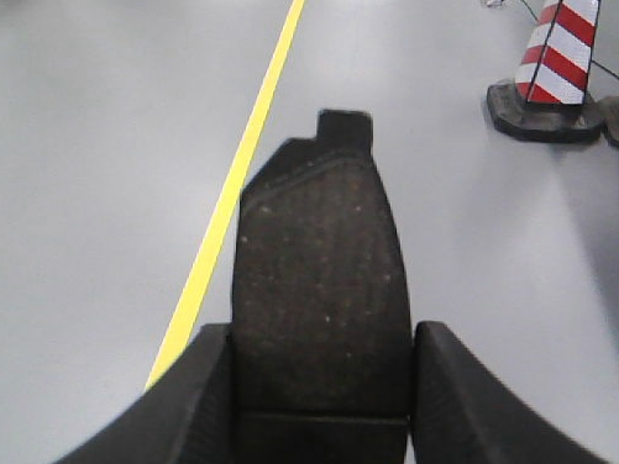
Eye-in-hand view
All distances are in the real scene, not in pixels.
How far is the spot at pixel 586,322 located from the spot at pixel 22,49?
2.39 metres
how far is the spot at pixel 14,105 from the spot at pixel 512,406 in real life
2.45 metres
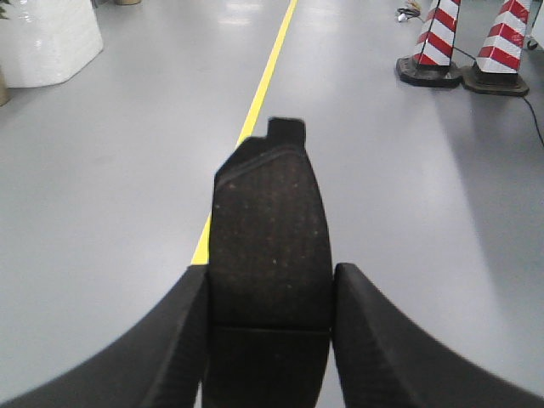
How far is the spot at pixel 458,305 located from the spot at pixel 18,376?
1.30 metres
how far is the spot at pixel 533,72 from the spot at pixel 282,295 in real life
3.28 metres
